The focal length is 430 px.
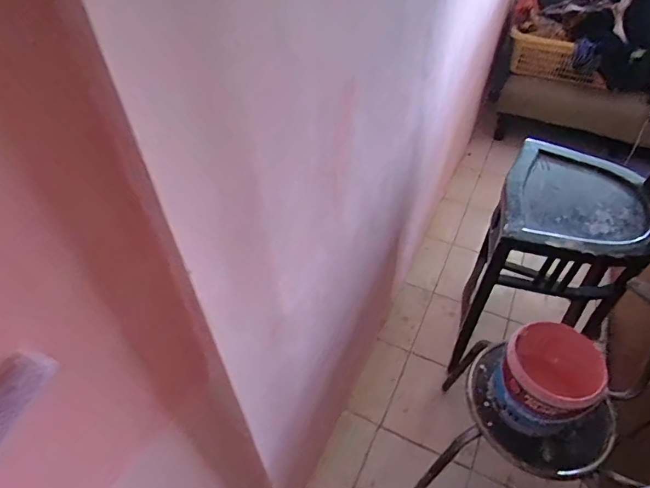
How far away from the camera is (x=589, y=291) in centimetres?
113.4

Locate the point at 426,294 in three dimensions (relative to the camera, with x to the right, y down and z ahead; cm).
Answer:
(43.1, 21.6, 185.1)

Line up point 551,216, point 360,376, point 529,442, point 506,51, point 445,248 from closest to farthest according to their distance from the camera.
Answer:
point 529,442 → point 551,216 → point 360,376 → point 445,248 → point 506,51

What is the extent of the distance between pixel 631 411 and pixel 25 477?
1.25m

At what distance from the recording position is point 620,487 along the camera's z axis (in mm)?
994

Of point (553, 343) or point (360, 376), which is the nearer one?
point (553, 343)

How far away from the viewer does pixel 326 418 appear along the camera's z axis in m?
1.48

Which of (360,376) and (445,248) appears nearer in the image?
(360,376)

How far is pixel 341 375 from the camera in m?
1.58

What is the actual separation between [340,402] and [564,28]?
7.595 feet

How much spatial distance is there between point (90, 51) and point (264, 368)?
4.385ft

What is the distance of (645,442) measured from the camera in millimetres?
1070

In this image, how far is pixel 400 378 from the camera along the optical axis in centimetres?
162.5

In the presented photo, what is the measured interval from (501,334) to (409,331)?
38.7 cm

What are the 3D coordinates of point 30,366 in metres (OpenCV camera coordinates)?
(-0.194, 0.080, 0.286)

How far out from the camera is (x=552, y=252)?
1.06 m

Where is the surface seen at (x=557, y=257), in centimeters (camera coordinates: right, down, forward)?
(57.4, 3.3, 107.1)

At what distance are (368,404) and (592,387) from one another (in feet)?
2.45

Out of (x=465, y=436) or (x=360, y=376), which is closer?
(x=465, y=436)

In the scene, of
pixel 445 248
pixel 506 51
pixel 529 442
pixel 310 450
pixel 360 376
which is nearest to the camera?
pixel 529 442

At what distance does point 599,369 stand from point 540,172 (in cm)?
56.3

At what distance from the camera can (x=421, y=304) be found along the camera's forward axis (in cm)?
182.3

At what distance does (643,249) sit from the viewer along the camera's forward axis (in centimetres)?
105.6
